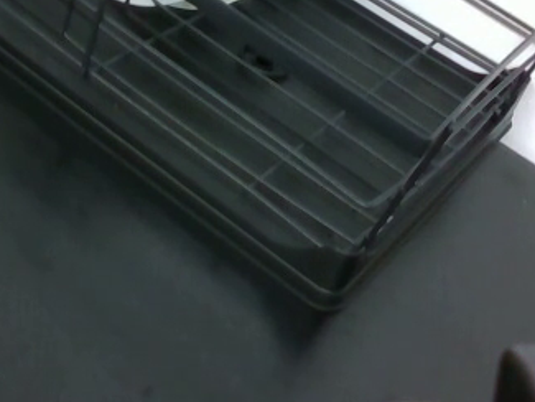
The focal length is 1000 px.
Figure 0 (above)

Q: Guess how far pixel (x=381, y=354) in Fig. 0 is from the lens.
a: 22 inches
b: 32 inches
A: a
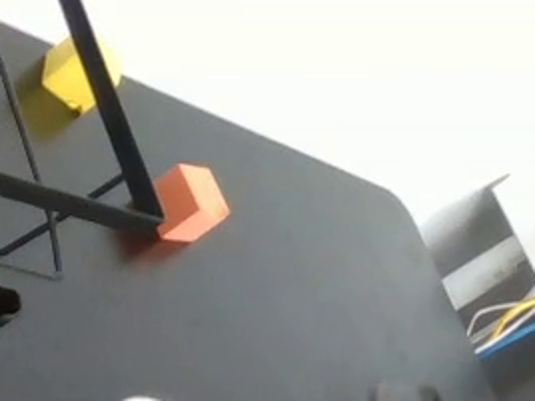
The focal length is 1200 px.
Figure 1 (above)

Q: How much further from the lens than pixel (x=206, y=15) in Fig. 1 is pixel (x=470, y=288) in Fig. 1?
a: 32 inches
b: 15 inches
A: b
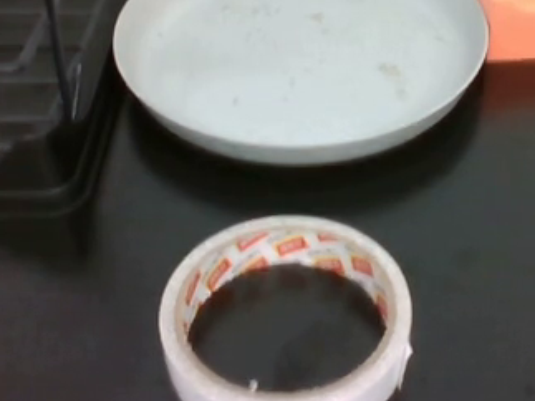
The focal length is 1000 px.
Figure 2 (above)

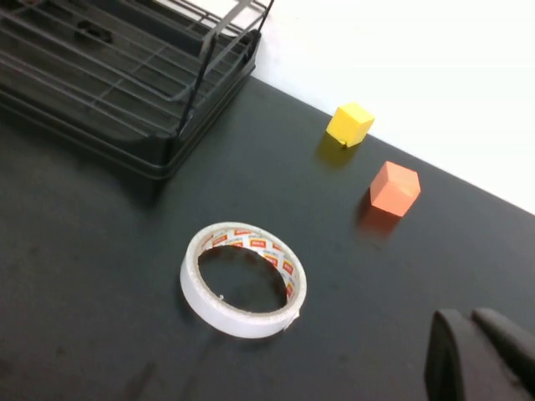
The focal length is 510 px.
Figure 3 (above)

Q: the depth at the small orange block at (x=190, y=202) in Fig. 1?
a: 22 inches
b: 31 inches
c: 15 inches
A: b
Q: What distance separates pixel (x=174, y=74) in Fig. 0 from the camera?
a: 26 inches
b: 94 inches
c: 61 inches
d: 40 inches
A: a
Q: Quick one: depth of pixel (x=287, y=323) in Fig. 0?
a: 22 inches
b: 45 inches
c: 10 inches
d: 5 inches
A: a
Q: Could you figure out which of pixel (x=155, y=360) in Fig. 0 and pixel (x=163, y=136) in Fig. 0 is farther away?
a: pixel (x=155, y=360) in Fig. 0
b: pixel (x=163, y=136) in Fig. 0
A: b
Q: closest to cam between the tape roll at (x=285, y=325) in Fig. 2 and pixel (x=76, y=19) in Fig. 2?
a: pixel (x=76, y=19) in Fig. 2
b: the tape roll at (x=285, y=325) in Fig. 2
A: b
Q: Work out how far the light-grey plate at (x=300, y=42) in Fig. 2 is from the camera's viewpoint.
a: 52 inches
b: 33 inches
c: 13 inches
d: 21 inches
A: d
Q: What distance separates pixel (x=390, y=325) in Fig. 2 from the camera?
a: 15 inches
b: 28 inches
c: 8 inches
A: a
